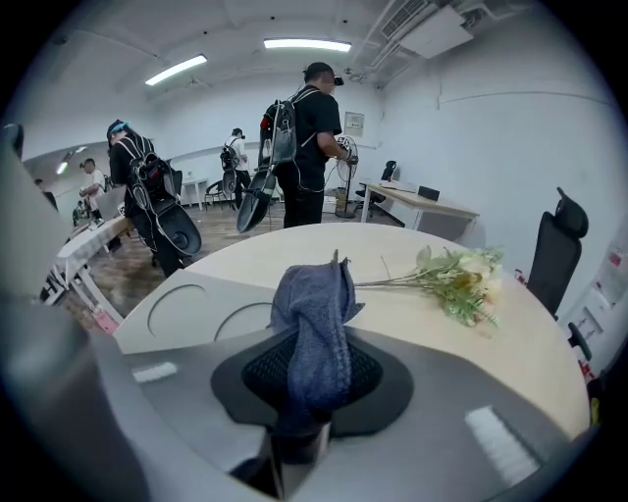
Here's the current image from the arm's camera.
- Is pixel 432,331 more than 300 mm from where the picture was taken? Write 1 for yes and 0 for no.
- 0
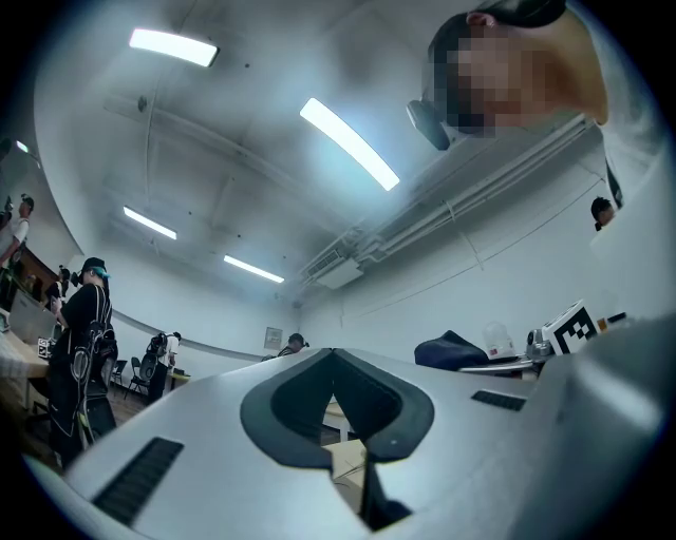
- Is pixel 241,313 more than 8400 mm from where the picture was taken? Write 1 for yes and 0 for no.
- 0
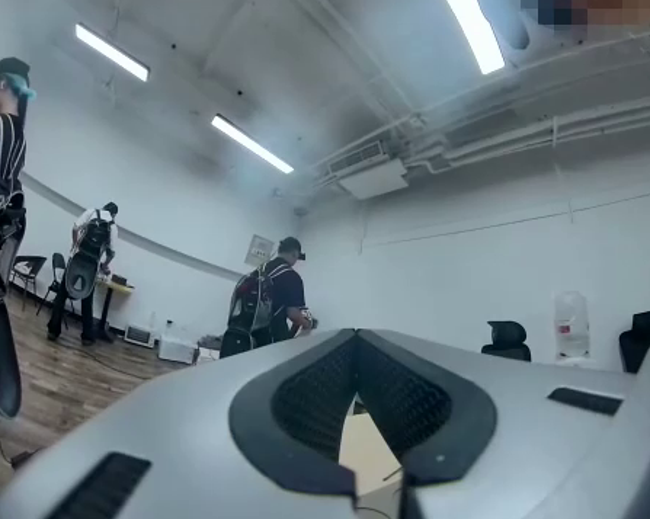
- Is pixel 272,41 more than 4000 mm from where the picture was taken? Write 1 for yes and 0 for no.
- 0
